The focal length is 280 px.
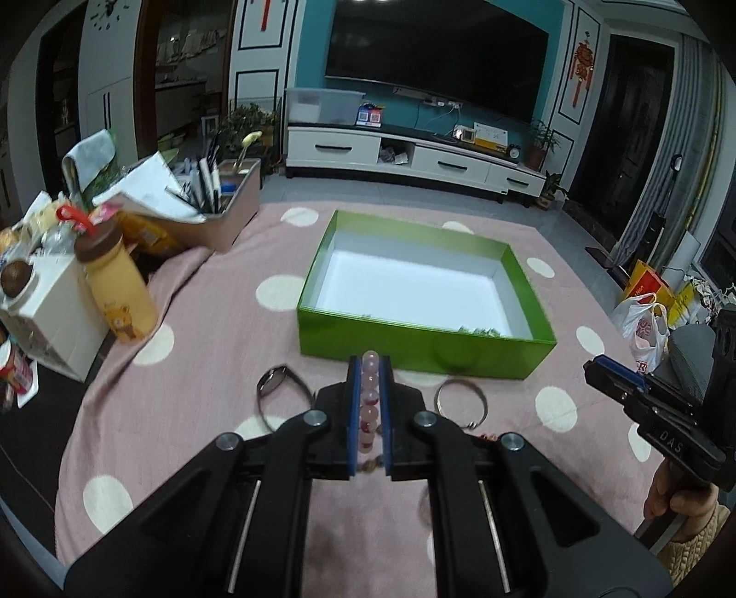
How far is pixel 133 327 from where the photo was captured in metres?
0.245

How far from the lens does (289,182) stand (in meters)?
1.735

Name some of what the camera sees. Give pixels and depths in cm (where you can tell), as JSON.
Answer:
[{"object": "thin silver bangle", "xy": [460, 400]}, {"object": "pink polka-dot tablecloth", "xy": [221, 331], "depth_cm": 29.8}, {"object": "pale pink bead bracelet", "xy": [369, 405]}, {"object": "dark wristwatch", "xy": [275, 386], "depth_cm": 25.8}, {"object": "open green box", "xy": [427, 340], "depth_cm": 25.9}]

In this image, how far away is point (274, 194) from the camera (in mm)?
1577

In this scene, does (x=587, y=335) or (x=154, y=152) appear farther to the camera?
(x=154, y=152)

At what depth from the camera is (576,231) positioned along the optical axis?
2.060 m

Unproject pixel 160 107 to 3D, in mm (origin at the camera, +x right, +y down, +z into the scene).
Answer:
(-2099, -1862, 1804)

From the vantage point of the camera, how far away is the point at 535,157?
76.66 inches

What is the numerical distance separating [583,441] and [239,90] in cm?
238.0

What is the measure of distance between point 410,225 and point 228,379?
31.5 cm

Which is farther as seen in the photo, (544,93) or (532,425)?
(544,93)

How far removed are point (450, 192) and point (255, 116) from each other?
152.2 centimetres

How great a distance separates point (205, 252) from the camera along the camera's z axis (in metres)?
0.379

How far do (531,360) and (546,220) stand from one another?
7.689ft

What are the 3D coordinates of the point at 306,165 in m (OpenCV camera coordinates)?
(-0.406, -0.833, 1.717)

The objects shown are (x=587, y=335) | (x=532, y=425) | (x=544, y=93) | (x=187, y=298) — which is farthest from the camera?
(x=544, y=93)

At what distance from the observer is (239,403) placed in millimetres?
239

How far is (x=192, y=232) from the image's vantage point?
36.3 centimetres
